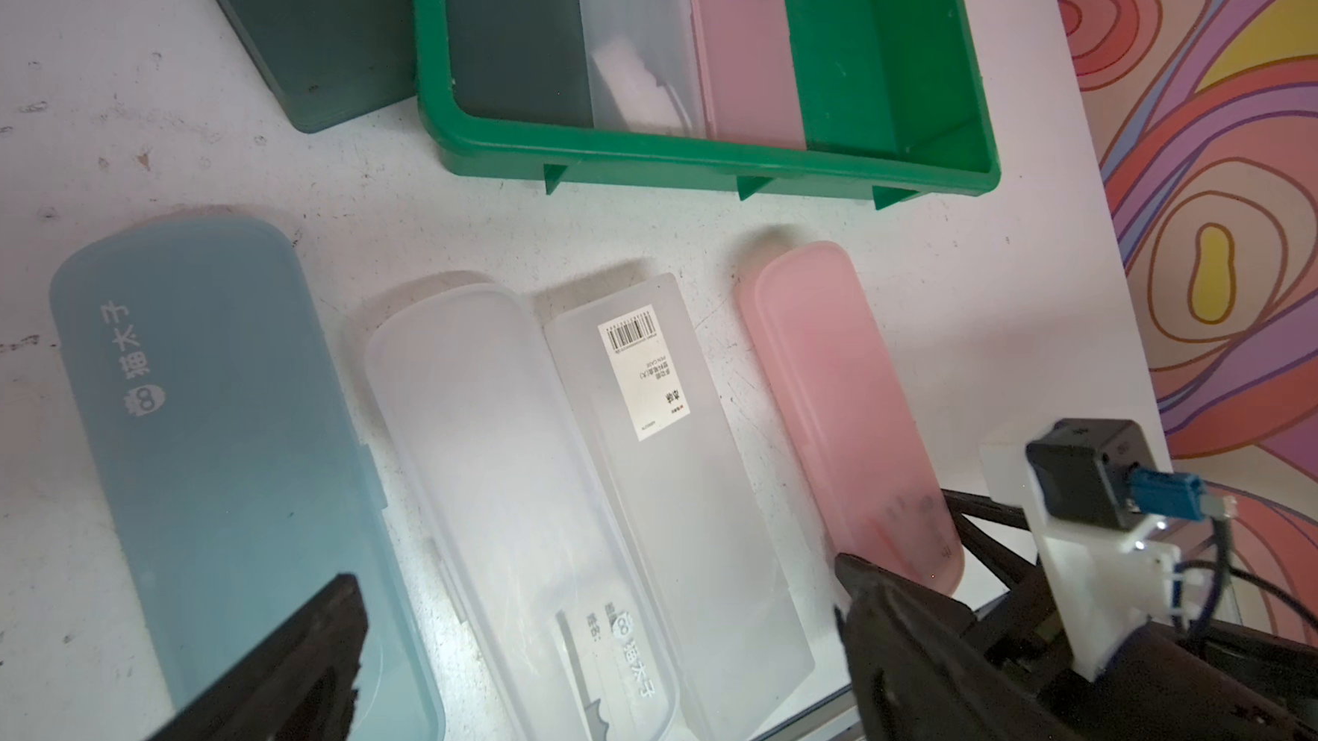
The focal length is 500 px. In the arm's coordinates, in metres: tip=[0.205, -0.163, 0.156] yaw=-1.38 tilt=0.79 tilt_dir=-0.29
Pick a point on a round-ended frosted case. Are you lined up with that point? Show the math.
Round-ended frosted case: at (506, 501)
Where the gripper would land if lowered straight down: (471, 511)
Gap right in the image ≈ 0.015 m
Gap up in the image ≈ 0.003 m
Image right, in the arm's axes = (cos(yaw), sin(yaw)) = (cos(-1.38), sin(-1.38)) = (0.190, -0.982)
Image up, in the arm's axes = (-sin(yaw), cos(yaw)) = (0.982, 0.190)
Move = gap right × image right + gap up × image up = 0.015 × (0.190, -0.982) + 0.003 × (0.982, 0.190) = (0.006, -0.014) m
Target = tip + move = (0.205, -0.163) + (0.006, -0.014) = (0.211, -0.177) m
Distance to move = √(0.006² + (-0.014)²) = 0.015 m
Lined up (within 0.02 m)? 0.015 < 0.02, so yes
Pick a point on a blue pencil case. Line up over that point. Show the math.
Blue pencil case: at (227, 471)
Where the gripper would land if lowered straight down: (471, 511)
Gap right in the image ≈ -0.087 m
Gap up in the image ≈ 0.018 m
Image right, in the arm's axes = (cos(yaw), sin(yaw)) = (cos(-1.38), sin(-1.38)) = (0.190, -0.982)
Image up, in the arm's axes = (-sin(yaw), cos(yaw)) = (0.982, 0.190)
Move = gap right × image right + gap up × image up = -0.087 × (0.190, -0.982) + 0.018 × (0.982, 0.190) = (0.001, 0.089) m
Target = tip + move = (0.205, -0.163) + (0.001, 0.089) = (0.206, -0.074) m
Distance to move = √(0.001² + 0.089²) = 0.089 m
Lined up already (within 0.02 m)? 0.089 ≥ 0.02, so no
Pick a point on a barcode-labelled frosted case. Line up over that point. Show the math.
Barcode-labelled frosted case: at (669, 484)
Where the gripper would land if lowered straight down: (471, 511)
Gap right in the image ≈ 0.092 m
Gap up in the image ≈ 0.008 m
Image right, in the arm's axes = (cos(yaw), sin(yaw)) = (cos(-1.38), sin(-1.38)) = (0.190, -0.982)
Image up, in the arm's axes = (-sin(yaw), cos(yaw)) = (0.982, 0.190)
Move = gap right × image right + gap up × image up = 0.092 × (0.190, -0.982) + 0.008 × (0.982, 0.190) = (0.025, -0.089) m
Target = tip + move = (0.205, -0.163) + (0.025, -0.089) = (0.230, -0.252) m
Distance to move = √(0.025² + (-0.089)²) = 0.092 m
Lined up already (within 0.02 m)? 0.092 ≥ 0.02, so no
